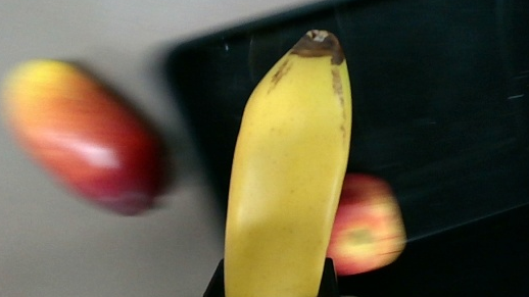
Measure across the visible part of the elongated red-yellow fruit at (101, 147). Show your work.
Actual size ≈ 13.6 cm
Edges: (12, 73), (160, 196)
Size in the image = √((160 − 12)² + (196 − 73)²) = 192 px
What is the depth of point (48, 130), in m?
0.241
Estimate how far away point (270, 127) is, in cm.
12.5
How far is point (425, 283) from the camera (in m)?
0.316
